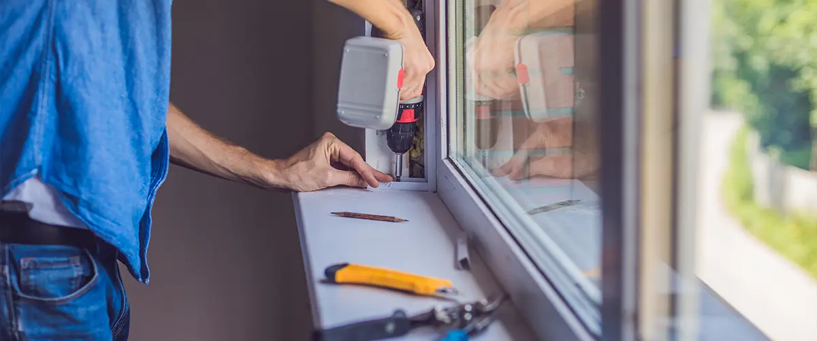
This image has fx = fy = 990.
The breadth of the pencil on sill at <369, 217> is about 0.8 cm.
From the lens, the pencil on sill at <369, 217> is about 157.3 cm away.
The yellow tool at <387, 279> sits 127.1 cm from the camera.
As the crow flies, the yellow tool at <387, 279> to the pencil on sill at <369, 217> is 31.1 cm.
